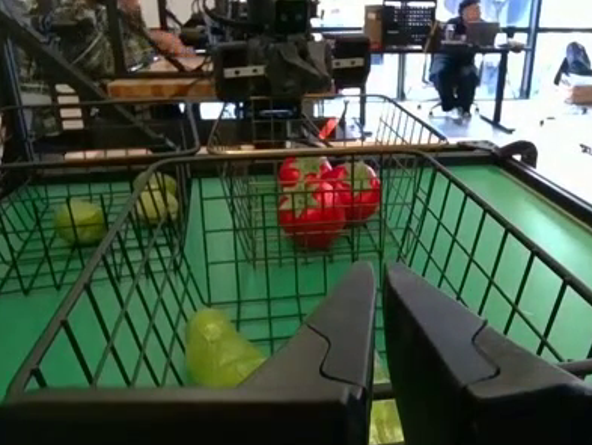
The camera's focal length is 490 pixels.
Give me the range from the camera to pixel 543,38. Use centimeters. Leave out the unit.
Answer:
385.9
Estimate how far from the lens pixel 157,349 is. Use centimeters. Leave out the unit.
Answer:
37.8
Camera distance of pixel 315,279? Use centimeters. Leave out the unit.
Answer:
46.2
Depth check: which is nearer the camera, pixel 535,47 or pixel 241,313?
Answer:
pixel 241,313
Depth estimate for pixel 472,17, please. Use centimeters. Leave out the unit.
Answer:
369.7
Tell me how far into the scene pixel 457,373 sits, measured from the camera. Use centimeters. Leave out the unit.
Answer:
6.1
Work out how far pixel 472,17 is from pixel 535,47. Use centimeters. Leave out the unit.
Answer:
66.6
Distance, pixel 543,38 to pixel 457,373? Use centimeters. Leave out the unit.
Answer:
458.8
